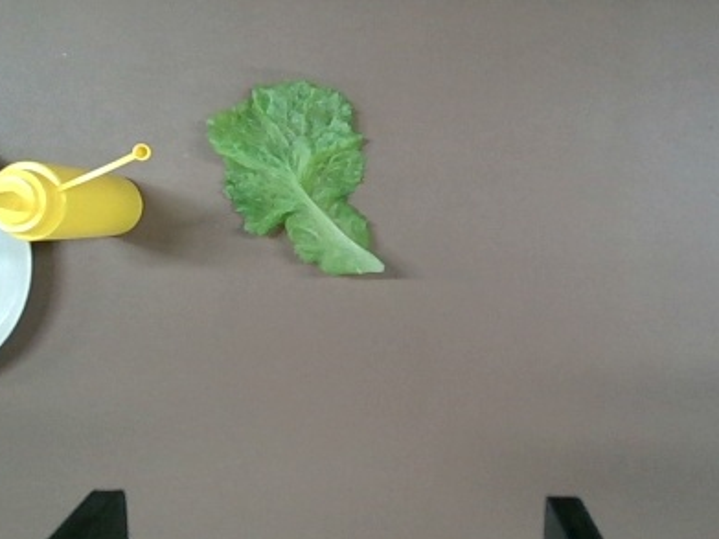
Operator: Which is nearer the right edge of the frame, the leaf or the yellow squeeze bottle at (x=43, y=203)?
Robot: The leaf
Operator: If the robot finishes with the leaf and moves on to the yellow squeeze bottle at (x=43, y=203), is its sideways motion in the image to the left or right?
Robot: Left
